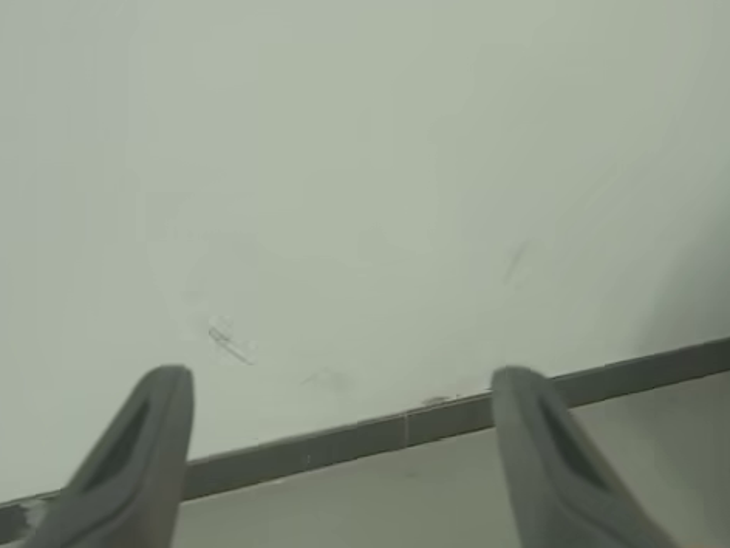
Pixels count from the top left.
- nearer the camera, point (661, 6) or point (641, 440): point (661, 6)
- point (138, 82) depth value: 50.3 centimeters
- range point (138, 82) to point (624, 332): 50.7 centimeters
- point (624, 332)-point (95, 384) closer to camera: point (95, 384)
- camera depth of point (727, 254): 72.0 centimeters
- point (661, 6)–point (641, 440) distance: 40.2 centimeters
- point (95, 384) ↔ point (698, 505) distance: 53.4 centimeters
